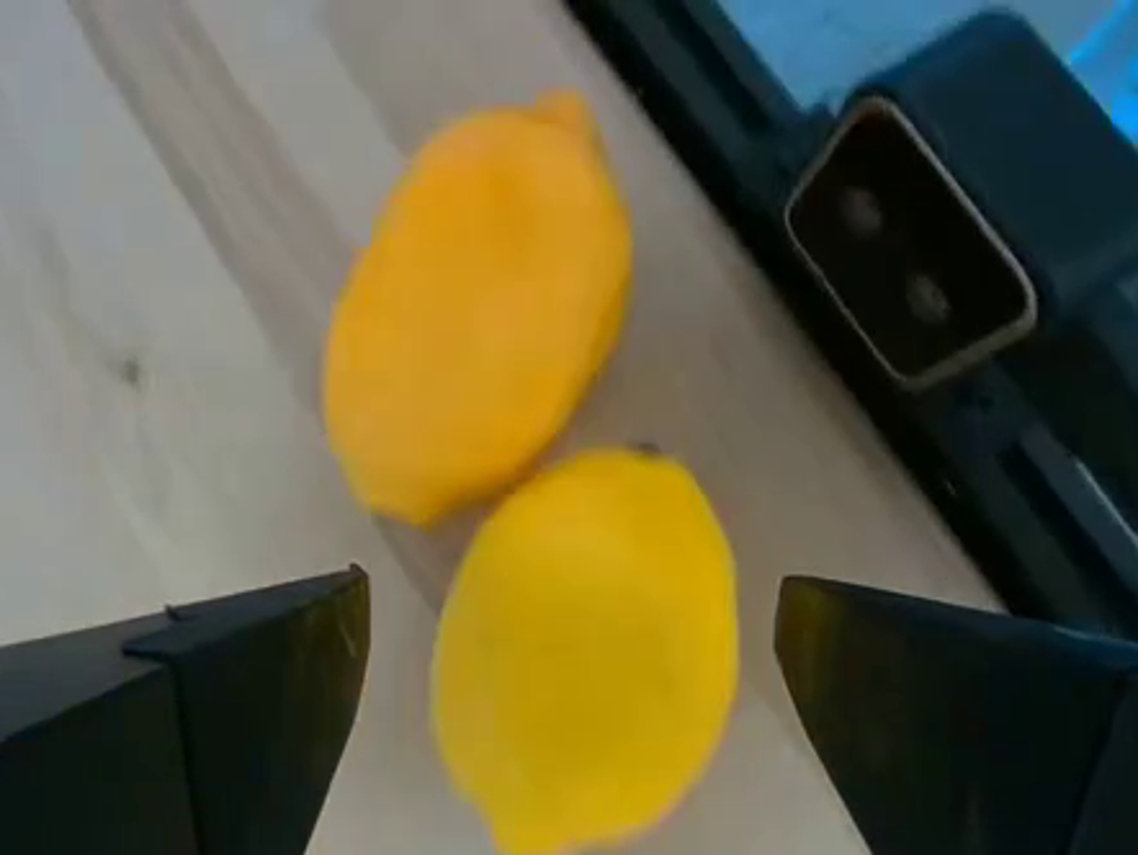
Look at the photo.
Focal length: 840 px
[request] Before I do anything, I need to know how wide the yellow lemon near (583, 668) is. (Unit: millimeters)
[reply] 48 millimeters
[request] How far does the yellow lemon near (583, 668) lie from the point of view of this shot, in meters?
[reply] 0.127 meters
